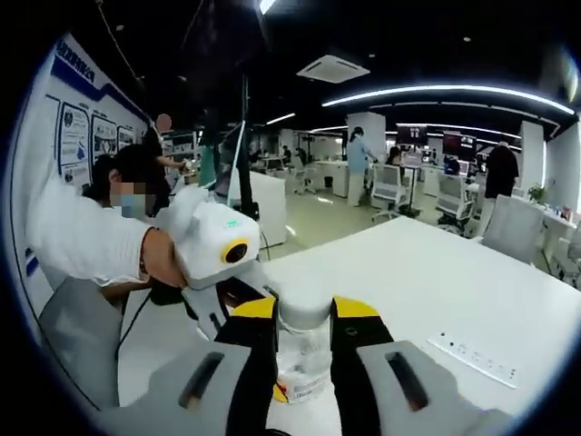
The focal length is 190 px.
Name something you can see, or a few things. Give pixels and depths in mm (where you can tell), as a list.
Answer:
- worktop (436, 272): 440 mm
- strip (474, 359)
- cap (304, 309): 98 mm

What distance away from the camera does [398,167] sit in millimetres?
2413

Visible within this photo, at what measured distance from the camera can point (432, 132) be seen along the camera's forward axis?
3993 mm

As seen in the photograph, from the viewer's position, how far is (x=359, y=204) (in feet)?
11.960

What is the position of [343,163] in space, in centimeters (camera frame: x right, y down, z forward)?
(97.5, -110.3, 418.8)

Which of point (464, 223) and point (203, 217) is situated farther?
point (464, 223)

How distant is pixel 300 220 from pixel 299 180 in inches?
79.35

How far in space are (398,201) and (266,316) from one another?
9.405 feet

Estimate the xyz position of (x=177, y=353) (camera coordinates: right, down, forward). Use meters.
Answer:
(-0.226, 0.261, 0.222)

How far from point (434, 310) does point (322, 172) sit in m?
4.778

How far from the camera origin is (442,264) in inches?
18.57

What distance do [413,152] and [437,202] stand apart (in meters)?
1.152

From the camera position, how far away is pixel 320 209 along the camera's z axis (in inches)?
136.46

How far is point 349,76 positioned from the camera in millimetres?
2672

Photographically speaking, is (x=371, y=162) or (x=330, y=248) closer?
(x=330, y=248)

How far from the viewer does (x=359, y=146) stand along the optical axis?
3180mm

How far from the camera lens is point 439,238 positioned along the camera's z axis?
0.642 meters

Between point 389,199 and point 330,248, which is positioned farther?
point 389,199
